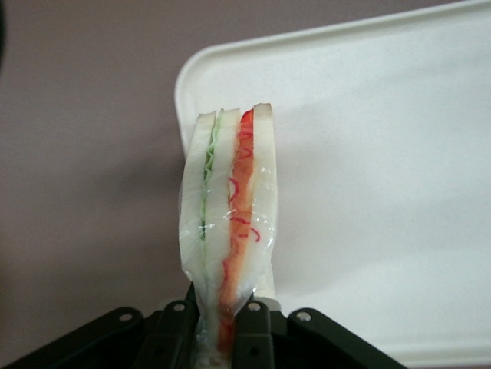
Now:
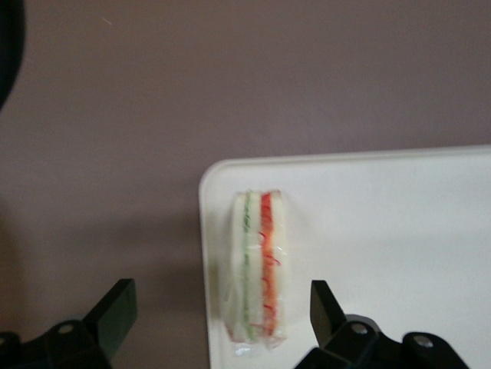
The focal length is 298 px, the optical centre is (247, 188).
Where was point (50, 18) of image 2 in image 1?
out of view
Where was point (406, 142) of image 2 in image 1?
out of view
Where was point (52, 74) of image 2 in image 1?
out of view
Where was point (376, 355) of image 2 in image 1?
on the gripper
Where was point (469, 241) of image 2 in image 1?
out of view
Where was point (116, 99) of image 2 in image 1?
out of view
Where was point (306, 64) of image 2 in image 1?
out of view
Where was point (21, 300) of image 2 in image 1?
out of view
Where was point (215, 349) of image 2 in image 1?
hidden
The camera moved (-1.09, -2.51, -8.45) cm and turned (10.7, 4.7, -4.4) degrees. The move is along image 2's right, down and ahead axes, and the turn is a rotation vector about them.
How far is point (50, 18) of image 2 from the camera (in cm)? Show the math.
Match in image 1: out of view, so can't triangulate
Estimated depth ≈ 31.1 cm
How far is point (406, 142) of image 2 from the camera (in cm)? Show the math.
Match in image 1: out of view, so can't triangulate
Estimated depth ≈ 31.1 cm
